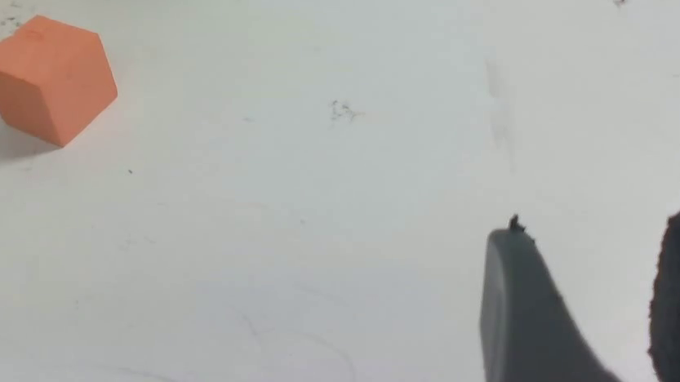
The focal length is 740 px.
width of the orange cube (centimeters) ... 5.5
